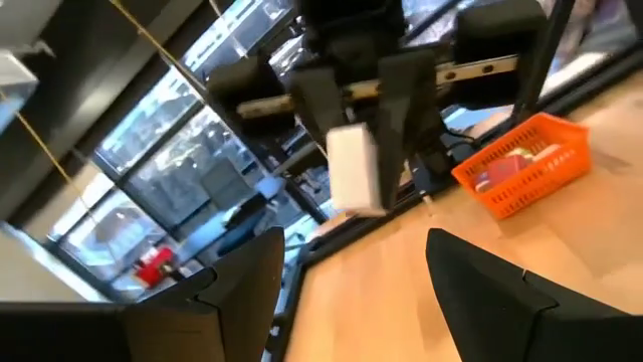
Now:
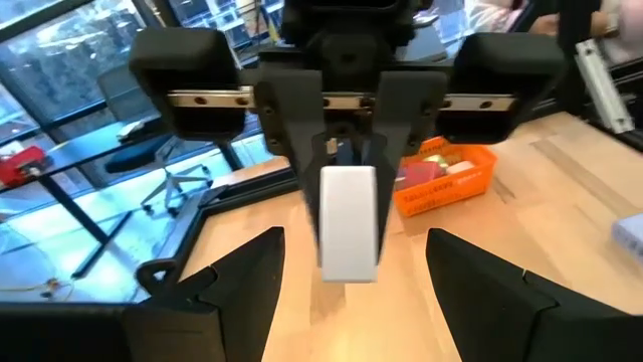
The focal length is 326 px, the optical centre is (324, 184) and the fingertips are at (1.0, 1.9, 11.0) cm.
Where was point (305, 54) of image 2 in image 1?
[327, 61]
